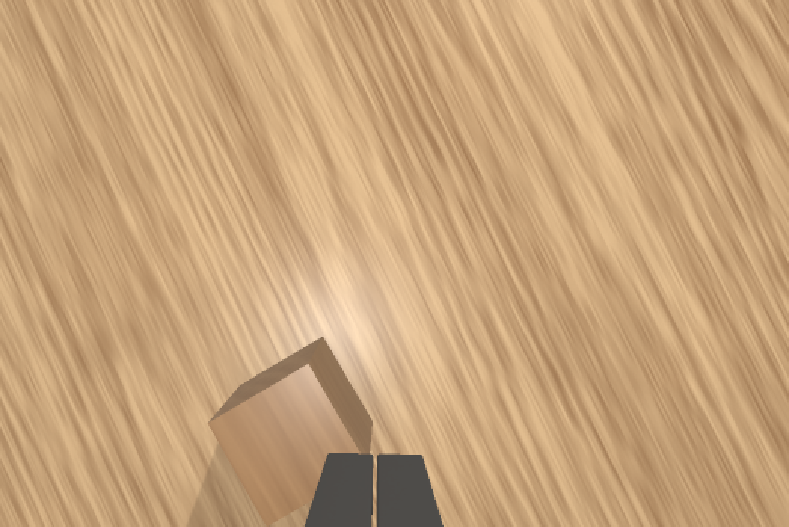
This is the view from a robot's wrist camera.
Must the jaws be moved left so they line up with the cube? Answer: yes
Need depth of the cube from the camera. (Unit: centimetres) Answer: ~22.7 cm
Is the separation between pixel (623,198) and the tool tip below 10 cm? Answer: no
